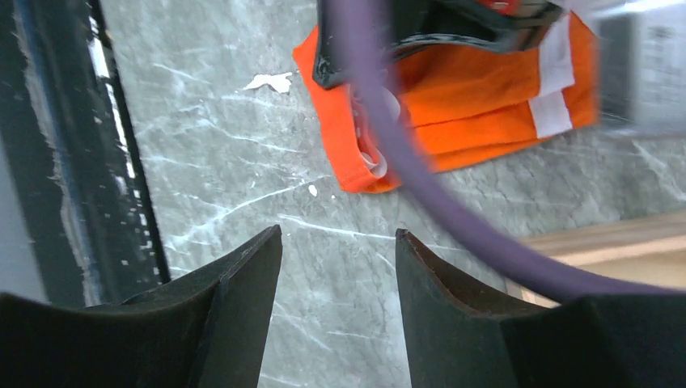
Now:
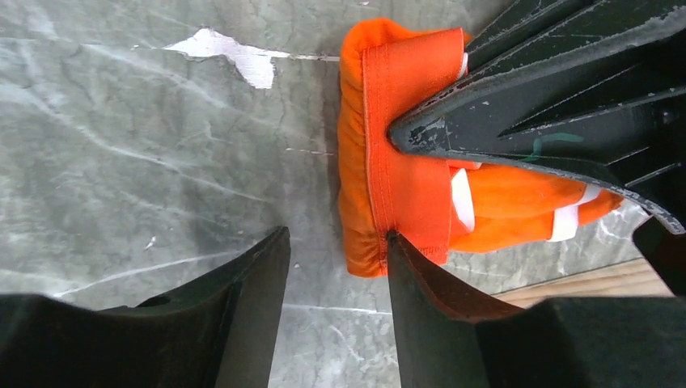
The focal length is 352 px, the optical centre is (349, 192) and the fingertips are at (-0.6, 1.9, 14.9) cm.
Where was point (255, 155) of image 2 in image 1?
[290, 126]
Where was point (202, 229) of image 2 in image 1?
[274, 174]
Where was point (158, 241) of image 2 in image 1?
[256, 183]
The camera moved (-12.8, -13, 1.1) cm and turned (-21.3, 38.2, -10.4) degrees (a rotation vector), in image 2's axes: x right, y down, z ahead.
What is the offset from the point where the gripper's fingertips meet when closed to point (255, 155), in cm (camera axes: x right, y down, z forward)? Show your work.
Match in image 1: (290, 126)
Lens distortion: small
With the camera's turn undone = (290, 126) rotated by (21.3, -38.2, 10.4) degrees = (-53, -164)
Parallax in y = -164 - 155 = -319 px
Pixels from centre = -164 - 192 = -356 px
Depth = (focal length * move down - pixels from centre * move ahead) / parallax = (352 * (-13) - (-356) * 1.1) / (-319) = (-4576 - (-391.6)) / (-319) = -4184.4 / (-319) = 13.1 cm
Right of the camera = (x - centre x) * depth / focal length = (255 - 349) * 13.1 / 352 = -3.5 cm
Down from the camera = (y - centre y) * depth / focal length = (155 - 192) * 13.1 / 352 = -1.4 cm
Offset = (right, down, depth) - fingertips = (-3.5, -1.4, 13.1) - (-0.6, 1.9, 14.9) = (-2.9, -3.3, -1.8) cm
Would the fingertips close on that exact spot? no
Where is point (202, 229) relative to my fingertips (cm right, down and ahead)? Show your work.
Match in image 1: (274, 174)
Lens distortion: small
With the camera's turn undone = (274, 174) rotated by (21.3, -38.2, 10.4) degrees = (-91, -83)
Parallax in y = -83 - 229 = -312 px
Pixels from centre = -83 - 192 = -275 px
Depth = (focal length * move down - pixels from centre * move ahead) / parallax = (352 * (-13) - (-275) * 1.1) / (-312) = (-4576 - (-302.5)) / (-312) = -4273.5 / (-312) = 13.7 cm
Right of the camera = (x - centre x) * depth / focal length = (202 - 349) * 13.7 / 352 = -5.7 cm
Down from the camera = (y - centre y) * depth / focal length = (229 - 192) * 13.7 / 352 = 1.4 cm
Offset = (right, down, depth) - fingertips = (-5.7, 1.4, 13.7) - (-0.6, 1.9, 14.9) = (-5.1, -0.5, -1.2) cm
Would the fingertips close on that exact spot? no
